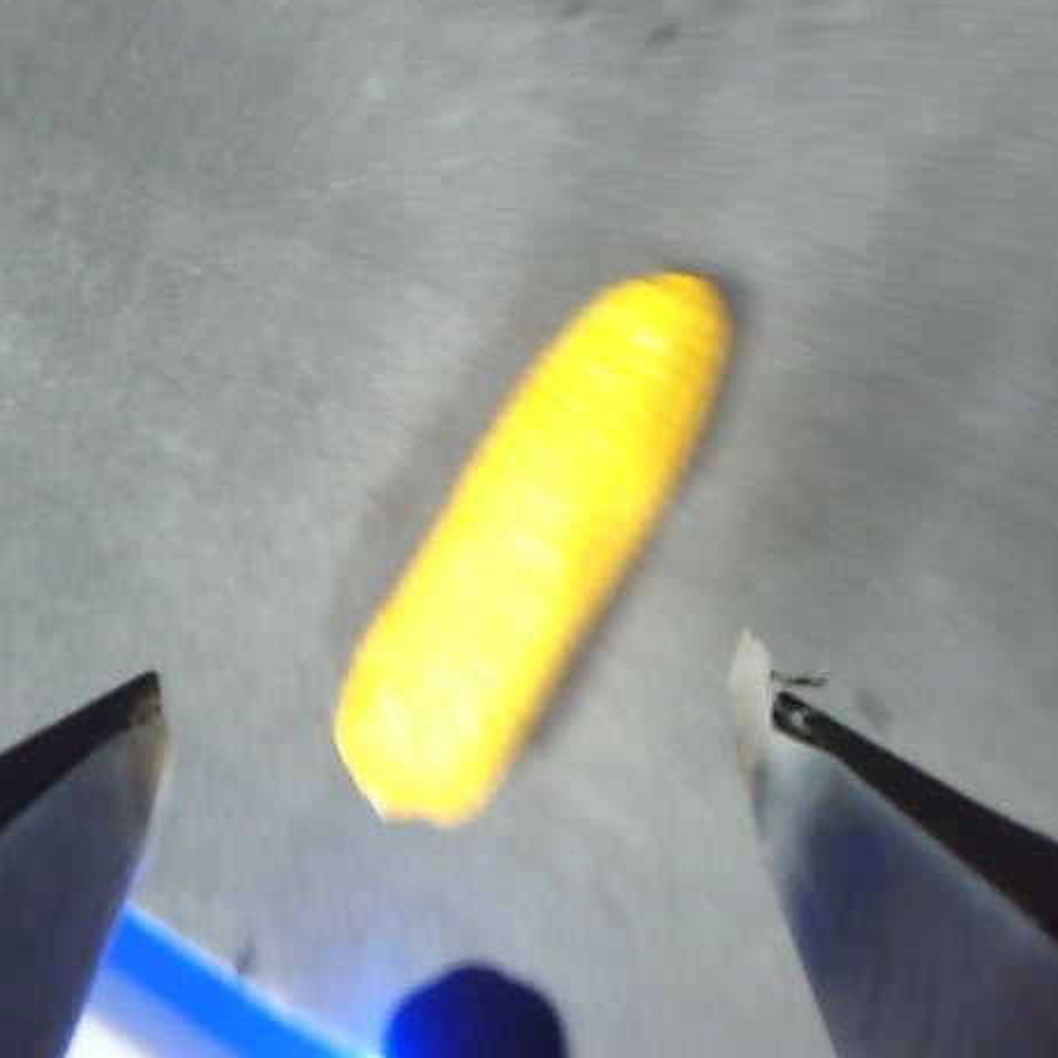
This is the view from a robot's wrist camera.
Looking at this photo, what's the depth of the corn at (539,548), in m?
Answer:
Roughly 0.224 meters from the viewpoint.
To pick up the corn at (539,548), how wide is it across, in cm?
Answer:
Around 4.3 centimeters across.
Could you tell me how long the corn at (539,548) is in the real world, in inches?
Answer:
5.4 inches.
